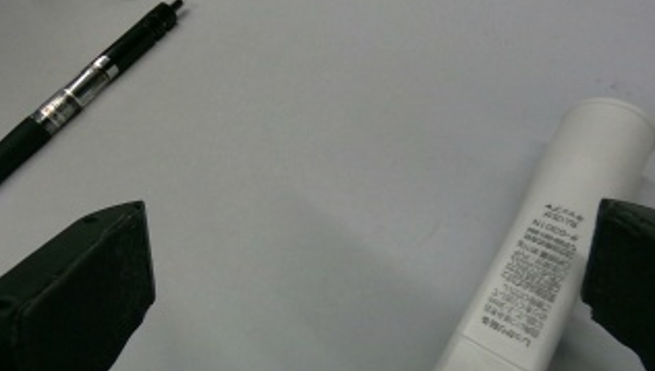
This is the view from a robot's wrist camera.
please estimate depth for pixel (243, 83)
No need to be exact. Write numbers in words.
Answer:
eight inches
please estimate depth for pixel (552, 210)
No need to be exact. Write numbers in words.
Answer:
four inches
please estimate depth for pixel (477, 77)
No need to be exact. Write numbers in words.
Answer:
seven inches
